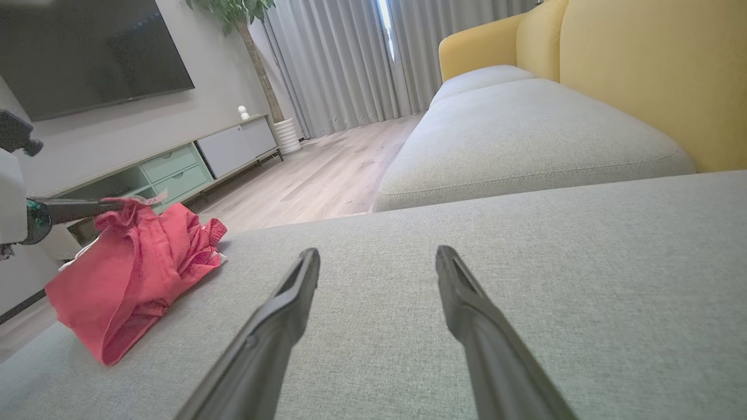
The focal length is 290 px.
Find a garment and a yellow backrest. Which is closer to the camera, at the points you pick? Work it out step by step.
Garment: pixel (134, 275), depth: about 29.9 cm
Yellow backrest: pixel (653, 69), depth: about 54.2 cm
Compare the depths: 29.9 < 54.2
Closer: garment
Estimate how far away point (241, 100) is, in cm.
299.9
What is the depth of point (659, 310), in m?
0.166
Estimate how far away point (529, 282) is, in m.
0.211
